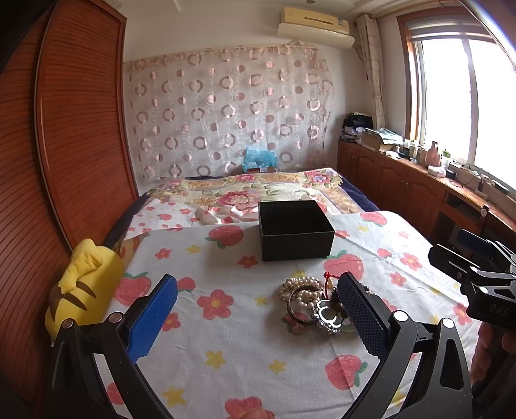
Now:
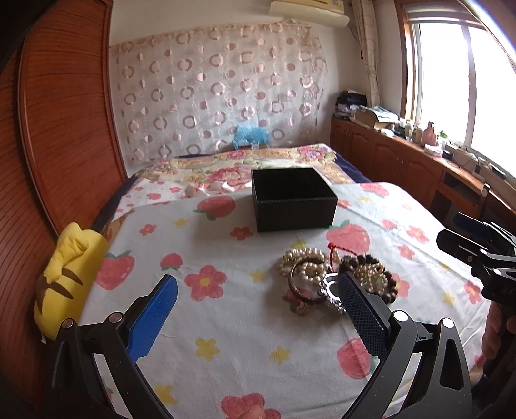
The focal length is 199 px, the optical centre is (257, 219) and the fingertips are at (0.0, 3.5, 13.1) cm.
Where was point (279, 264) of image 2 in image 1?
[280, 290]
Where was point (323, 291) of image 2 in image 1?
[316, 315]
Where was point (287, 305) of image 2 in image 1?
[285, 325]
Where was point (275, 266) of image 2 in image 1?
[276, 292]
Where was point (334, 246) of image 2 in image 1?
[329, 275]
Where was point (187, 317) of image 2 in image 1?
[199, 333]
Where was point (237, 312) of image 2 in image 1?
[242, 330]
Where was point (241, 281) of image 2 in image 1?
[246, 304]
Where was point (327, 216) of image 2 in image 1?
[325, 248]
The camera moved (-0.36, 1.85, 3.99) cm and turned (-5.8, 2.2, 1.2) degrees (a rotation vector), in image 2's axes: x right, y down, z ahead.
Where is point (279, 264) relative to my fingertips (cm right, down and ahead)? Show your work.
Same point in image 1: (280, 290)
Lens distortion: small
With the camera's turn undone = (280, 290) rotated by (5.8, -2.2, -1.2) degrees = (273, 267)
Parallax in x = 273 - 279 = -6 px, too small to triangulate
Depth ~ 25.0 cm
Right of the camera ~ 2.8 cm
Down from the camera ~ 5.8 cm
From the fingertips = (right, down, depth) - fingertips = (2.8, 5.8, 25.0) - (0.0, 3.5, 13.1) = (2.8, 2.3, 11.9) cm
Between the fingers? no
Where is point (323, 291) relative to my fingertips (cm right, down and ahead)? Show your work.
Same point in image 1: (316, 315)
Lens distortion: too large to triangulate
Depth ~ 19.1 cm
Right of the camera ~ 7.0 cm
Down from the camera ~ 7.6 cm
From the fingertips = (right, down, depth) - fingertips = (7.0, 7.6, 19.1) - (0.0, 3.5, 13.1) = (7.0, 4.1, 6.0) cm
Between the fingers? no
